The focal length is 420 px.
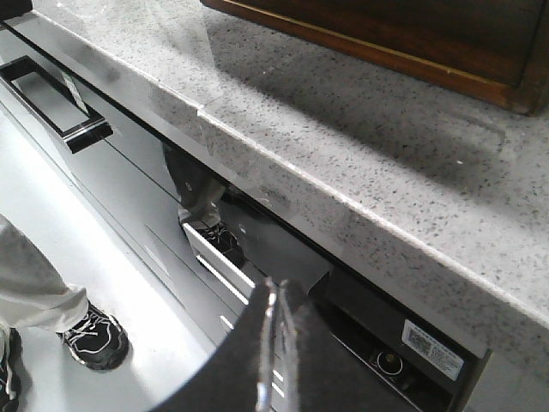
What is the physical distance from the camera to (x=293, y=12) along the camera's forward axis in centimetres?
34.8

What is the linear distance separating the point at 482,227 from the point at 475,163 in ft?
0.15

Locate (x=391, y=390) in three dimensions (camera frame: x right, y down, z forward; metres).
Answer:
(0.085, 0.144, 0.316)

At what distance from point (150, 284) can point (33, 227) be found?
552 mm

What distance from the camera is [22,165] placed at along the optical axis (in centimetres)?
177.7

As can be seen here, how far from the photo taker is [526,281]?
0.17 meters

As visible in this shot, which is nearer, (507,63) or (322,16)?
(507,63)

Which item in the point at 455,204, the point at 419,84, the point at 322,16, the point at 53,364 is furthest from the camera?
the point at 53,364

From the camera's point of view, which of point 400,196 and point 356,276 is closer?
point 400,196

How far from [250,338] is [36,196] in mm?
1790

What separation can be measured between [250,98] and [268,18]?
0.11 meters

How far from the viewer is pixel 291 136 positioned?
26.5 cm

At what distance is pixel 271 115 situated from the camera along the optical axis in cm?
28.5

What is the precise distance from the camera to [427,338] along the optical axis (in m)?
0.26

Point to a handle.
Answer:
(61,107)

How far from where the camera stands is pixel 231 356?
0.08 m

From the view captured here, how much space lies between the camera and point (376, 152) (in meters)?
0.24

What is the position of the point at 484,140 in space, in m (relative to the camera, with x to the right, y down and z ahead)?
(0.116, -0.032, 0.237)
